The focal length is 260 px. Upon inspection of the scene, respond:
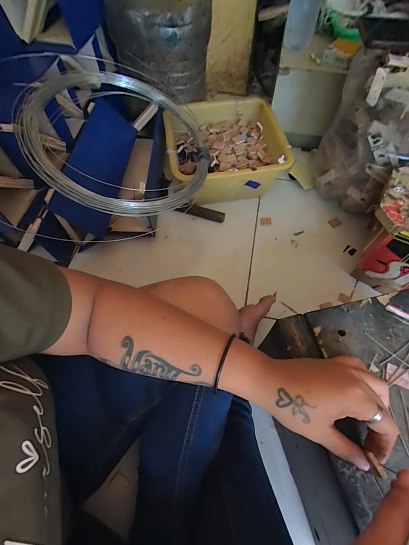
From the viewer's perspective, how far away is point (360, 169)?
1.837ft

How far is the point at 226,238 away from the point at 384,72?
395 millimetres

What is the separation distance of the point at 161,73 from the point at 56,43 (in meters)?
0.215

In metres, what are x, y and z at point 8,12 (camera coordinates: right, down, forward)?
(-0.370, -0.490, 0.493)

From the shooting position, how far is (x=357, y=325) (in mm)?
306

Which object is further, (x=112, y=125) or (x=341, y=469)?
(x=112, y=125)

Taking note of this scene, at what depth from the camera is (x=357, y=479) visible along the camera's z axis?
0.780 ft

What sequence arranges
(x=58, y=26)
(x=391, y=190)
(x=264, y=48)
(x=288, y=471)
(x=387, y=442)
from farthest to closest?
(x=264, y=48)
(x=58, y=26)
(x=391, y=190)
(x=288, y=471)
(x=387, y=442)

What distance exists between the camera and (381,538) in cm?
16.8

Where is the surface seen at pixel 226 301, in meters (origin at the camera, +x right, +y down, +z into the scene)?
(0.031, 0.040, 0.359)

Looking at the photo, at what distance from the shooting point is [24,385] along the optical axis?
203mm

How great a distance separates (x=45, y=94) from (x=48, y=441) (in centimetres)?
56.3

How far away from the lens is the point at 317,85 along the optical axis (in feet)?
2.036

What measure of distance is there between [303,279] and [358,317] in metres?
0.265

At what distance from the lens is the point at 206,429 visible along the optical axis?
31.1 centimetres

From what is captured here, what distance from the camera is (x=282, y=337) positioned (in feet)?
0.995

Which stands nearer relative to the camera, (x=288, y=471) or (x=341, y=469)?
(x=341, y=469)

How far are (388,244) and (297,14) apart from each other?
0.562 m

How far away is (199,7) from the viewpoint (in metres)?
0.533

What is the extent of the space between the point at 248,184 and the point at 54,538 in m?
0.611

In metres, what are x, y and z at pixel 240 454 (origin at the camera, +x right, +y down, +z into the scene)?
(0.047, 0.242, 0.347)

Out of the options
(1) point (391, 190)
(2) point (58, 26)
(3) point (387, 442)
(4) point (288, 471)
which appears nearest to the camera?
(3) point (387, 442)

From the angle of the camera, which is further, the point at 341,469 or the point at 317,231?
the point at 317,231
